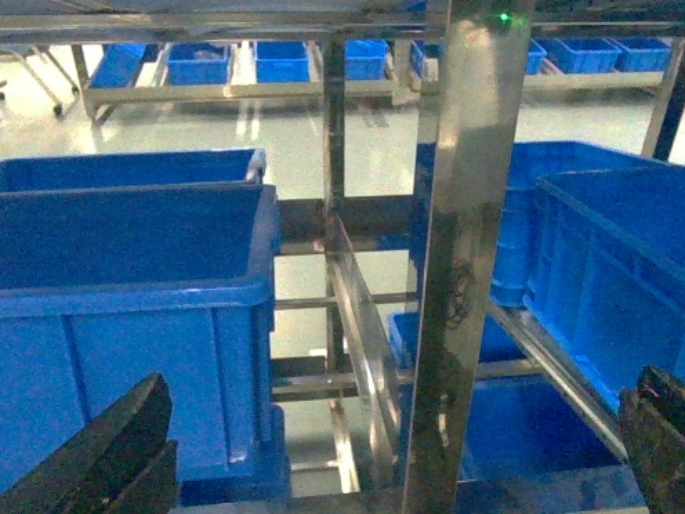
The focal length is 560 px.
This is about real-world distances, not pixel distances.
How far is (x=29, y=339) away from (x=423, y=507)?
296mm

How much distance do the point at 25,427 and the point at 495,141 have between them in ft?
1.29

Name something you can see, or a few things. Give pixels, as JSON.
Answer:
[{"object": "shelf", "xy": [474, 254]}]

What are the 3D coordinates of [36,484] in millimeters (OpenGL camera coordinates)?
(-39, -29, -73)

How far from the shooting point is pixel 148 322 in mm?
387

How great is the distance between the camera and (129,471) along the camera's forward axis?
8.6cm

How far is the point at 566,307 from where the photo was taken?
59.5cm

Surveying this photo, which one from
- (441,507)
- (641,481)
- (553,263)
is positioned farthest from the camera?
(553,263)

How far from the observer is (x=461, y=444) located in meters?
0.36

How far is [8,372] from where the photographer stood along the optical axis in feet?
1.31

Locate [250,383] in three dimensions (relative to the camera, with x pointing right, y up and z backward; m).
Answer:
(-0.069, -0.096, -0.427)

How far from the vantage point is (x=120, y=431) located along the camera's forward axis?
8.3 centimetres

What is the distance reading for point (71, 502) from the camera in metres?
0.07

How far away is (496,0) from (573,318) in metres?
0.44

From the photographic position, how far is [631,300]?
473 mm

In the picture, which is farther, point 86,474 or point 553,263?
point 553,263

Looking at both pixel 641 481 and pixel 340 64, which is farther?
pixel 340 64

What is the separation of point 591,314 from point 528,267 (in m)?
0.15
